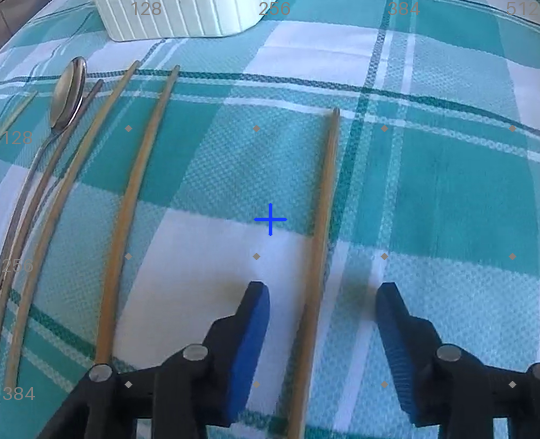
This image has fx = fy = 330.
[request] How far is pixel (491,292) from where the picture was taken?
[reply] ~11.2 cm
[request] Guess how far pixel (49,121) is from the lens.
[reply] ~20.7 cm
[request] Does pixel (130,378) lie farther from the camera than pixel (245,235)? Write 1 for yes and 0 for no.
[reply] 0
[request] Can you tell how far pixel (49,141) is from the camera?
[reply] ~20.1 cm
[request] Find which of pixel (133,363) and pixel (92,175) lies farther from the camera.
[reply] pixel (92,175)
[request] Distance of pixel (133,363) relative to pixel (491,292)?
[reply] ~15.4 cm
